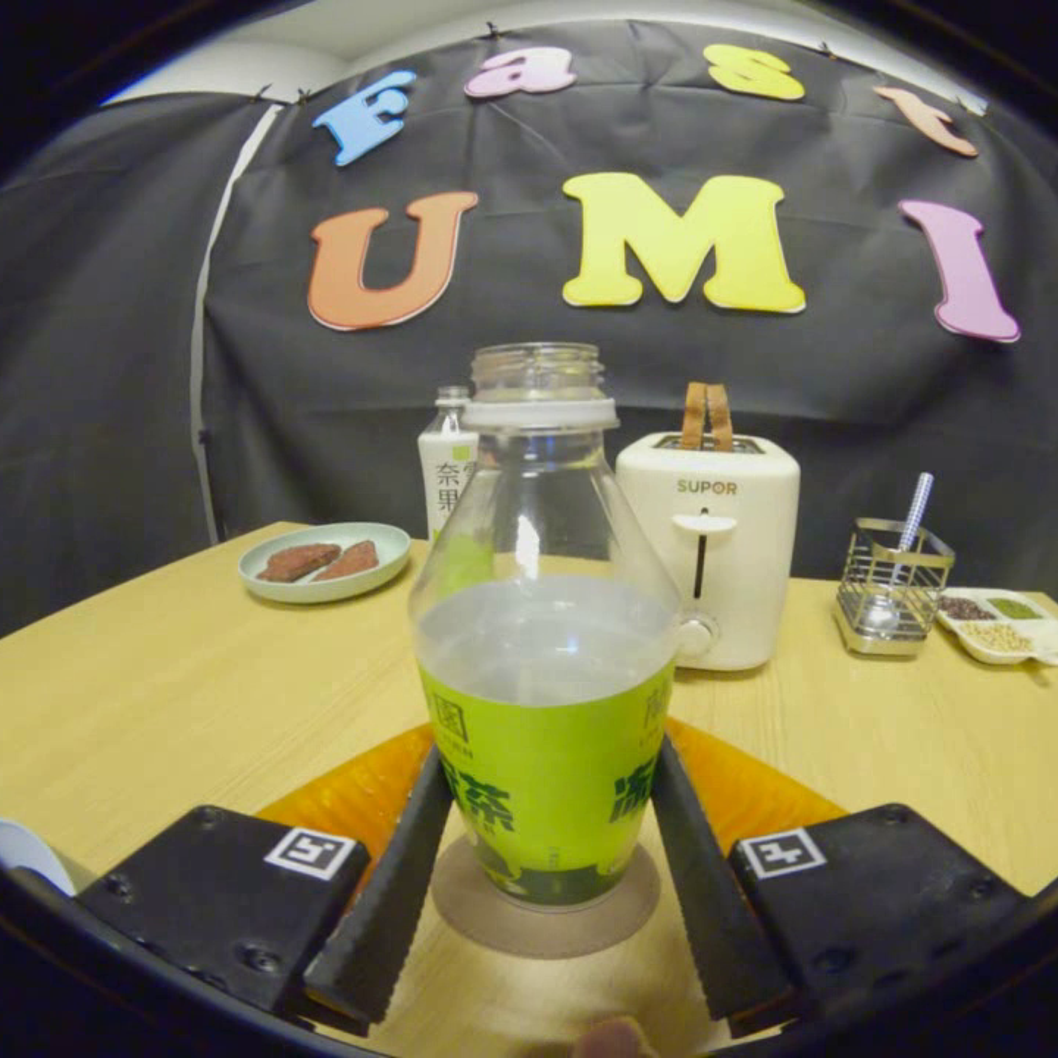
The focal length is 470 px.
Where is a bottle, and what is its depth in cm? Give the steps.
Position in the image: (547, 600)
Edge pixels: (410, 615), (675, 632)
Size in pixels = √((675 − 410)² + (632 − 615)²) = 266 px
True size ≈ 5.6 cm
Depth = focal length × true size / size in pixels = 470 × 5.6 / 266 = 9.9 cm
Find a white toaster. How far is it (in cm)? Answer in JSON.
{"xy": [710, 497], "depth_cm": 27.3}
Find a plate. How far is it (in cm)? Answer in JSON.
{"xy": [344, 534], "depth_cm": 56.2}
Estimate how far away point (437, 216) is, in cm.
54.0
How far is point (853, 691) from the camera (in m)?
0.282
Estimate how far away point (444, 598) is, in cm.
9.4
